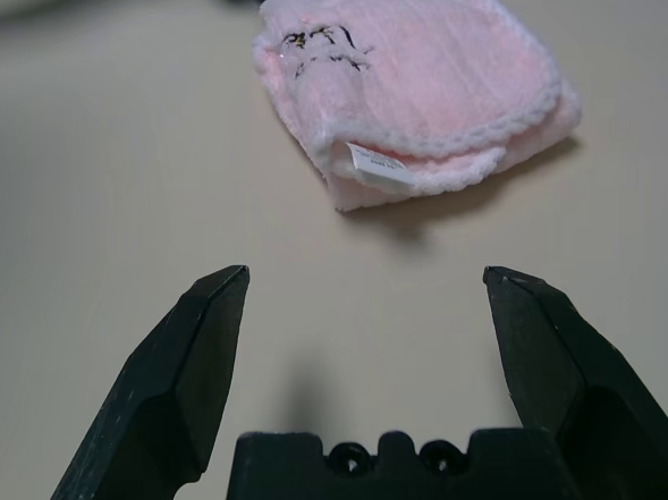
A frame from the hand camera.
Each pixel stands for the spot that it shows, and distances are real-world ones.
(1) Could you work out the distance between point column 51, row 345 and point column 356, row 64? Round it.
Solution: 7 inches
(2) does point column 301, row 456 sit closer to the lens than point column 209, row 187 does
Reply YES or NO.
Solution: YES
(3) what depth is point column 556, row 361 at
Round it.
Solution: 3 inches
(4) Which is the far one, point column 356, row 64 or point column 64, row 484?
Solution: Point column 356, row 64
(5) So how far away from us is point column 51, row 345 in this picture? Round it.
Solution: 6 inches
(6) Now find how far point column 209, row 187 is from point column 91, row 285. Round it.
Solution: 3 inches
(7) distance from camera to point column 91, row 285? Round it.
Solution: 7 inches
